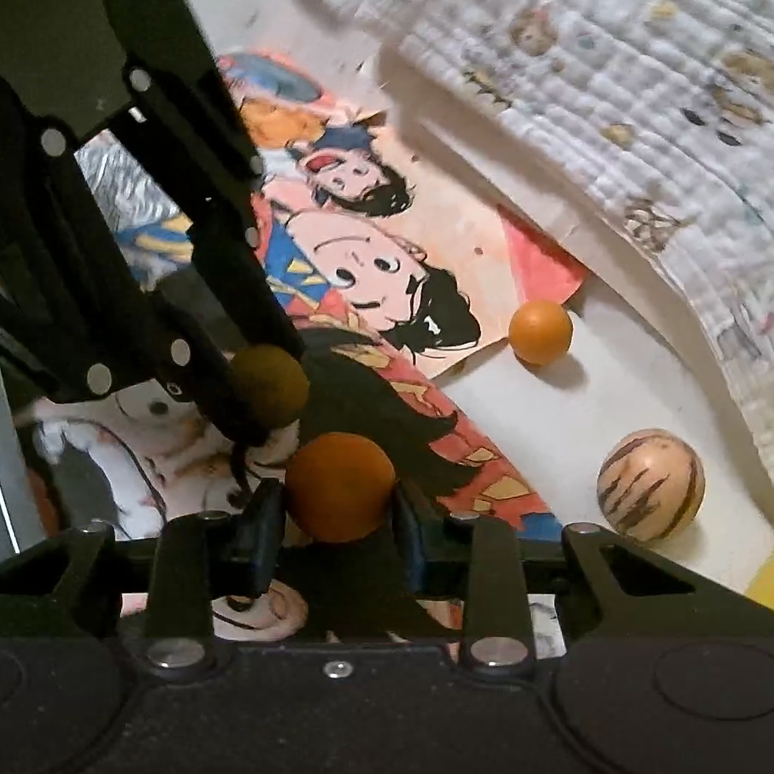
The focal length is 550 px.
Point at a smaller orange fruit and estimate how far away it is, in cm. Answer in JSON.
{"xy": [543, 327], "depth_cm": 26.2}
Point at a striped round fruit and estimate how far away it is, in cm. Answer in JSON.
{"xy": [653, 476], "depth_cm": 19.7}
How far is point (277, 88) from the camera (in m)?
0.411
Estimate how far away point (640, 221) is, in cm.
25.7
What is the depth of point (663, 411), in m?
0.285
